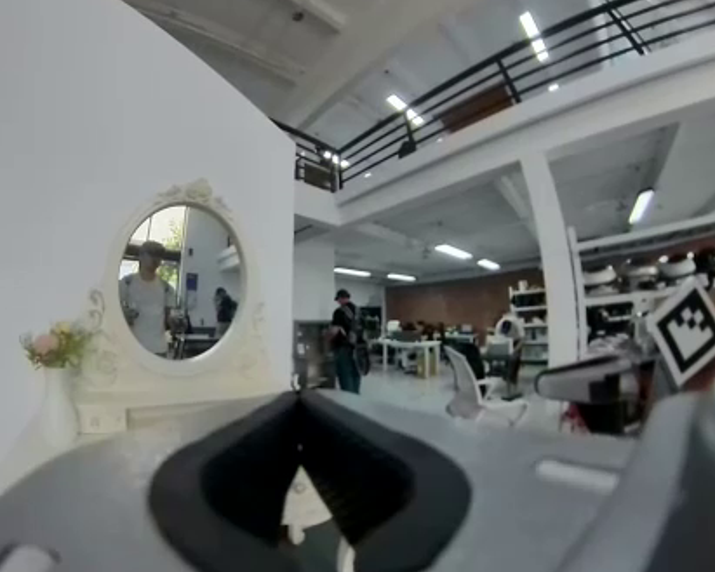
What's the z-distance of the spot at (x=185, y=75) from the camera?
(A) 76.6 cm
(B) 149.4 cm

A

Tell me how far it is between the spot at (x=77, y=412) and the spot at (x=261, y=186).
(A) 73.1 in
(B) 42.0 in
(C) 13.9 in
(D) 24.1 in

B

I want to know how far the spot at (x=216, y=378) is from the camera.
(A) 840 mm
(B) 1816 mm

A

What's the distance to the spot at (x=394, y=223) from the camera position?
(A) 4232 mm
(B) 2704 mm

A

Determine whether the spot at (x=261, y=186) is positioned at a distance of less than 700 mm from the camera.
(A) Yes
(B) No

B

